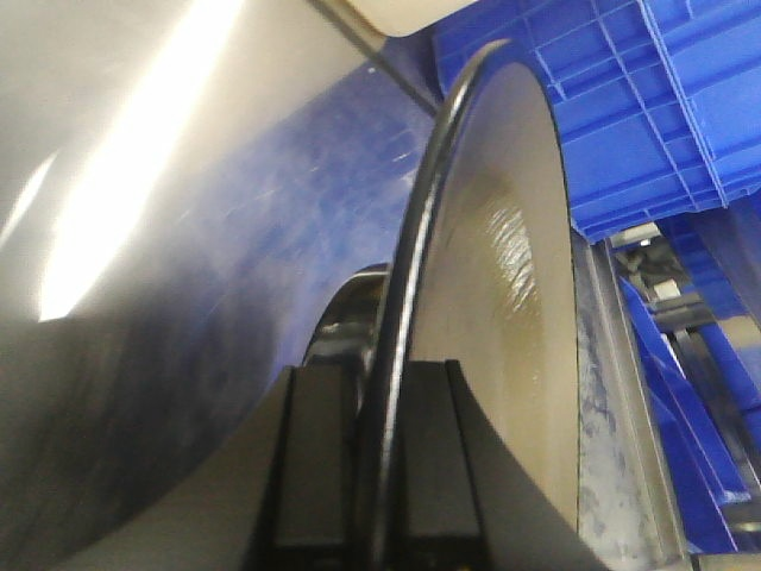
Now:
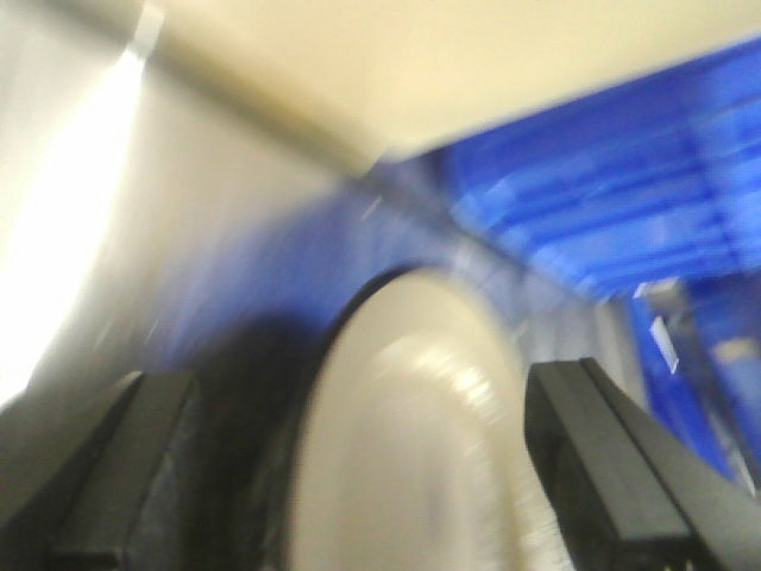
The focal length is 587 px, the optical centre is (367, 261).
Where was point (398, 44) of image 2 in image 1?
out of view
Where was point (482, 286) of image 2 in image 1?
hidden
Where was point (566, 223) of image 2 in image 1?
hidden
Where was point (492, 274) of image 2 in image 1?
hidden
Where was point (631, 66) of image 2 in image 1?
out of view
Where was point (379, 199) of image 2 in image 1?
[388, 71]
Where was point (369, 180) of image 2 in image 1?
[380, 54]
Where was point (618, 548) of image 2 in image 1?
on the gripper
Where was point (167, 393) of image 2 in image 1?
on the gripper
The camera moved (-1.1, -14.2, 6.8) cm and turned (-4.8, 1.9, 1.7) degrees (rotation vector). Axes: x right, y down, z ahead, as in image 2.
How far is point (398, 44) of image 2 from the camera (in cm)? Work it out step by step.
Same point in image 1: out of view, so can't triangulate
Depth by eye: about 23.2 cm
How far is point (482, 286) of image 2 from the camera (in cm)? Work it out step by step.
Same point in image 1: hidden, so can't triangulate
Depth by eye: about 45.4 cm
